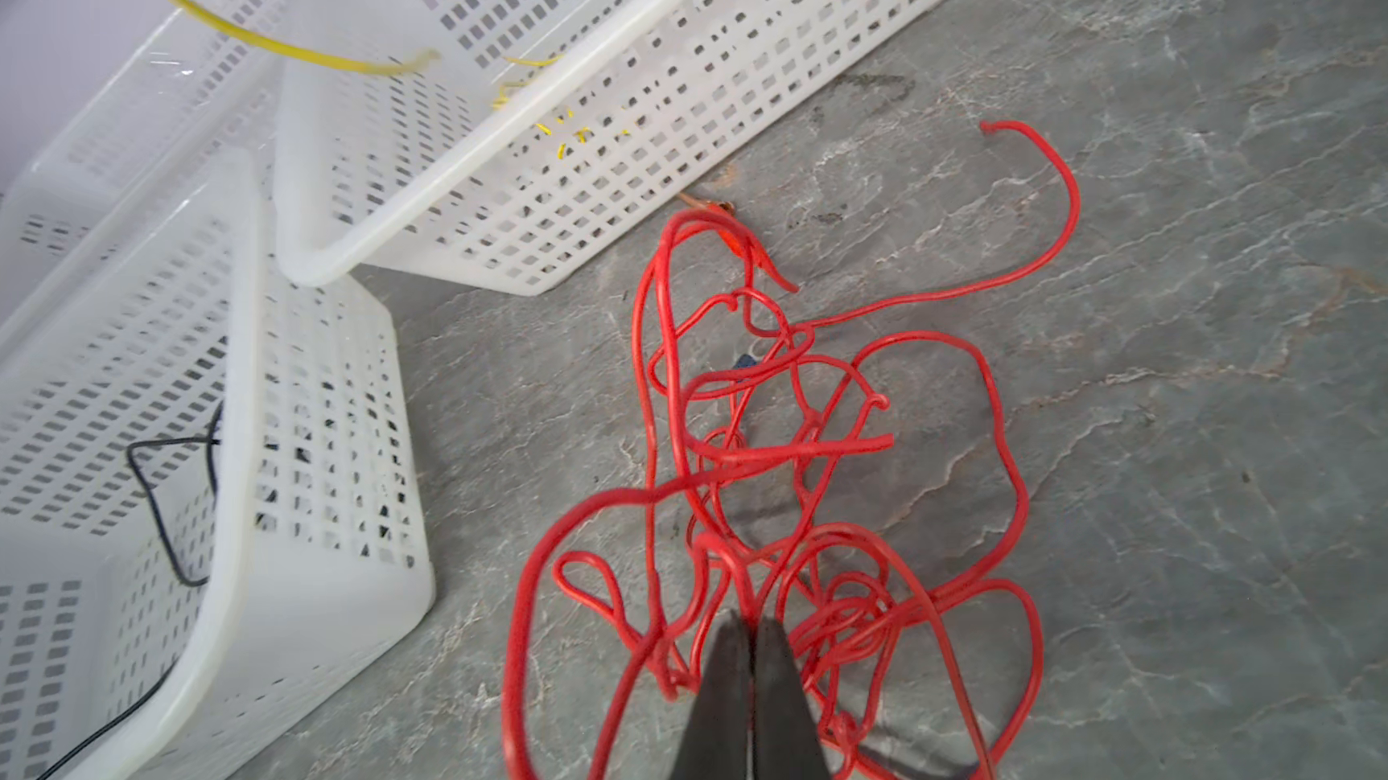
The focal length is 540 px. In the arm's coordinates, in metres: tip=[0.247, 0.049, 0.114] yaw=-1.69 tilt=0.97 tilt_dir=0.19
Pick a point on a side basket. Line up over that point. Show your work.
Side basket: at (187, 333)
Spot straight below the gripper: (858, 633)
Error right in the picture ≈ -0.377 m
Error up in the picture ≈ 0.150 m
Picture right, in the arm's axes = (cos(yaw), sin(yaw)) = (cos(-1.69), sin(-1.69)) = (-0.119, -0.993)
Picture up, in the arm's axes = (-sin(yaw), cos(yaw)) = (0.993, -0.119)
Move = error right × picture right + error up × picture up = -0.377 × (-0.119, -0.993) + 0.150 × (0.993, -0.119) = (0.194, 0.357) m
New position = tip + move = (0.247, 0.049) + (0.194, 0.357) = (0.441, 0.406) m
Length of the move = √(0.194² + 0.357²) = 0.406 m
Lined up before moving (within 0.02 m)? 0.406 ≥ 0.02, so no
